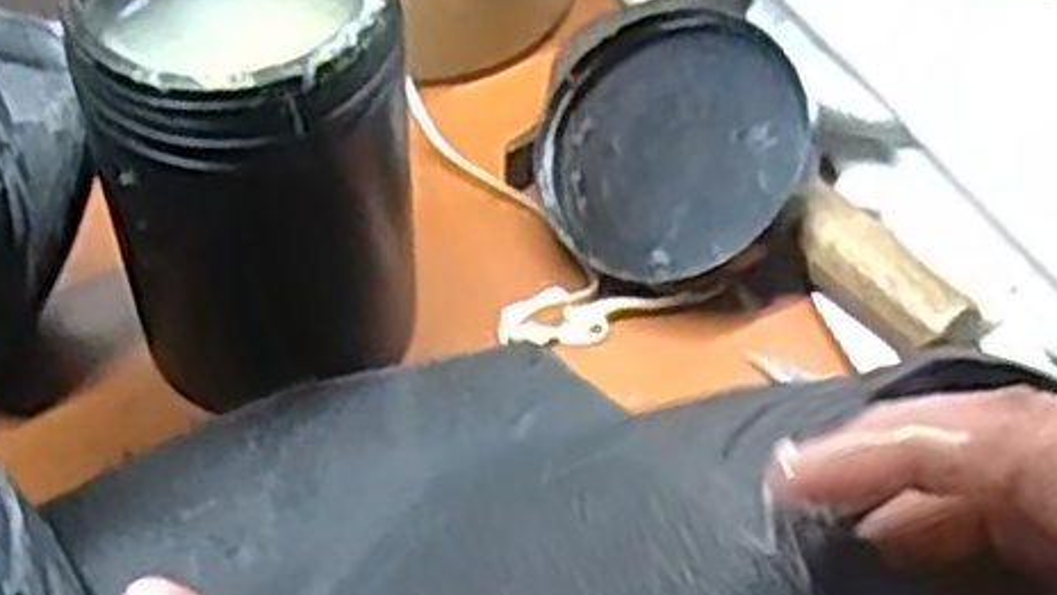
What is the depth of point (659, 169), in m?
0.513
